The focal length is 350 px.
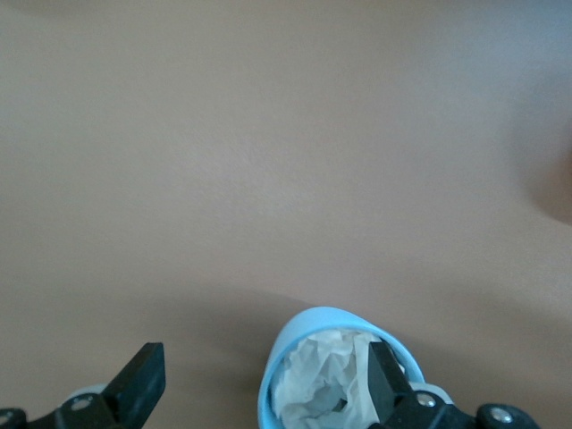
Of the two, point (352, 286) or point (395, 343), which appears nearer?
point (395, 343)

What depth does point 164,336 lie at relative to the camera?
260 millimetres

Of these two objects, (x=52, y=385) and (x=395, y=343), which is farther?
(x=52, y=385)

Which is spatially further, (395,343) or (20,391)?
(20,391)

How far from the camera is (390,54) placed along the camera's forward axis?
0.926ft

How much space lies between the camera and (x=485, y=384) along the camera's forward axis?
0.872ft

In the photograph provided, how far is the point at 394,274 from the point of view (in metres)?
0.27

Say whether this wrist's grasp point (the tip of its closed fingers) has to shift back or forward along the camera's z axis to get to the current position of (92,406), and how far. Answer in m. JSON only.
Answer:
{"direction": "back", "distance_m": 0.061}

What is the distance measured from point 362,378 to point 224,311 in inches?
4.58

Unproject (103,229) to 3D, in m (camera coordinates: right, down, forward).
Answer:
(-0.142, 0.008, 0.264)

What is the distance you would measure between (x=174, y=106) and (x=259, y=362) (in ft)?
0.69

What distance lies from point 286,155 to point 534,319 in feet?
0.77

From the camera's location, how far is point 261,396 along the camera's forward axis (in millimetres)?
164

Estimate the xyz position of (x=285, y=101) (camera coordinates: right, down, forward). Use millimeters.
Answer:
(-3, -93, 276)

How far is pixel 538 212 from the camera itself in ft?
0.91

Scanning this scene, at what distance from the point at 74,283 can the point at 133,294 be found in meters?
0.04

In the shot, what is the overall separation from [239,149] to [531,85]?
247 mm

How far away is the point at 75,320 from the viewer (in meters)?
0.26

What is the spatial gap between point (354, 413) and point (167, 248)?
0.17 m

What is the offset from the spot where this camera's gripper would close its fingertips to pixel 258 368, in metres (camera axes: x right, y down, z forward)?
(-0.012, 0.051, 0.097)

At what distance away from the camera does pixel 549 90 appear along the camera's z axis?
285mm

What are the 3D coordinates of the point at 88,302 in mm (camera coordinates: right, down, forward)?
(-152, 64, 259)

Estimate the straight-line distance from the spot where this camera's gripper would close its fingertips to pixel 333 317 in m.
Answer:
0.06

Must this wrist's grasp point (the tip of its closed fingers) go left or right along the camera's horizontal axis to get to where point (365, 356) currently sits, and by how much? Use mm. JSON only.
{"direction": "right", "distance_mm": 53}

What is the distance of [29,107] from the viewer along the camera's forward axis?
10.56 inches
